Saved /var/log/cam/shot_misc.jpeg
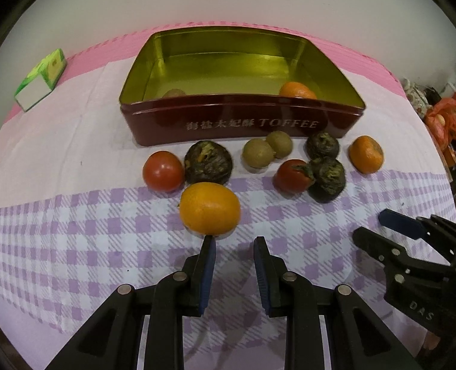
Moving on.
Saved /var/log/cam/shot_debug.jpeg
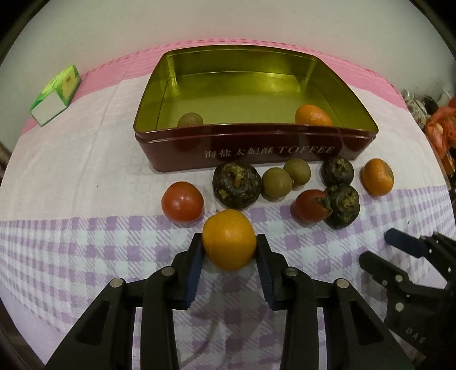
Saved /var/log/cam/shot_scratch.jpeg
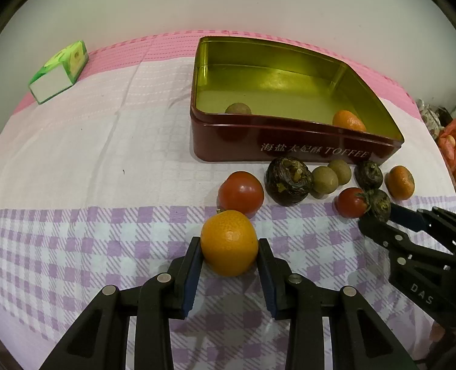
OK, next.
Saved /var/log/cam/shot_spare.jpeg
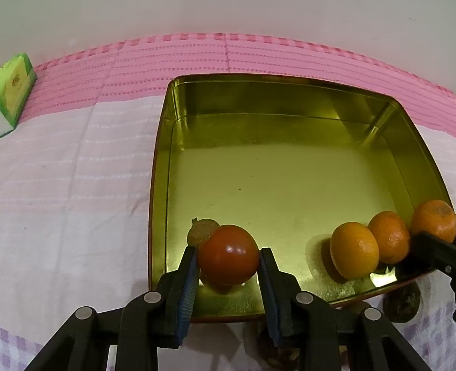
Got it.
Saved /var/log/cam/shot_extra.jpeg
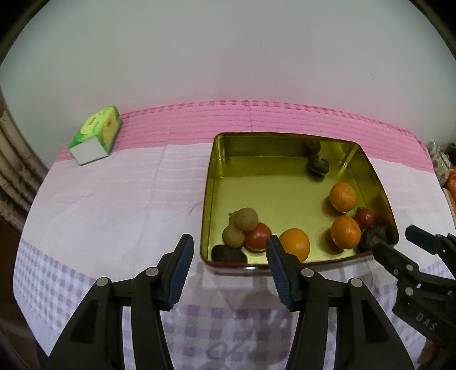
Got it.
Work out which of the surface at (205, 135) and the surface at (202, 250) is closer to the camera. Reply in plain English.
The surface at (202, 250) is the nearer one.
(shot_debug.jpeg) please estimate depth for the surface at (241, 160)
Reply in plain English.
5.9 in or so.
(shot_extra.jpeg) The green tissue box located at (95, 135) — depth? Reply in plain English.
Its depth is about 10.4 in.
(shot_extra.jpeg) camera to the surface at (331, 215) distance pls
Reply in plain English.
Approximately 8.3 in.
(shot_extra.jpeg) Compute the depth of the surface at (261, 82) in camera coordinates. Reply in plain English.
Roughly 13.4 in.
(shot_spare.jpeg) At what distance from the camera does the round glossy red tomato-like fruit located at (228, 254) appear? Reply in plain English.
4.1 in.
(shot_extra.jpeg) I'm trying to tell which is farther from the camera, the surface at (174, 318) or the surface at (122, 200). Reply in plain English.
The surface at (122, 200) is further away.
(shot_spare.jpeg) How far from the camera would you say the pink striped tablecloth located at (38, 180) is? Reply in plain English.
Maybe 6.9 in.
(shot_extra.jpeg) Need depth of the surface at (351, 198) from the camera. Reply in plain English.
Close to 7.6 in.
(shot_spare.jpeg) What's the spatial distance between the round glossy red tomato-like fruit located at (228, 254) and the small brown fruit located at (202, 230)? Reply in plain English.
1.6 in or so.
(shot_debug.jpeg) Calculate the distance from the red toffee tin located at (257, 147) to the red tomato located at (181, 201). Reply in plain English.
~2.8 in
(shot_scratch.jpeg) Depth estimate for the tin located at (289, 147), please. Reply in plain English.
5.7 in from the camera.
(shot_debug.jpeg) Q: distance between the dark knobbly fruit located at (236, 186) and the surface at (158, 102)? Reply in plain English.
Estimated: 5.7 in.
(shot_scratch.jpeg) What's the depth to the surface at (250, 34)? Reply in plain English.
It's roughly 12.5 in from the lens.
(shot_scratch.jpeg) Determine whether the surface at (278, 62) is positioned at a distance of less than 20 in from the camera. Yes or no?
Yes
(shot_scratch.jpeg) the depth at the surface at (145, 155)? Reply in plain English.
Depth: 6.2 in.
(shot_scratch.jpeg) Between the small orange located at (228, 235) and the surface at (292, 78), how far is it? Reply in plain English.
Estimated: 10.0 in.
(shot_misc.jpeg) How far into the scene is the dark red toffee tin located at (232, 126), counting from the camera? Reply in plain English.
I'd estimate 6.0 in.
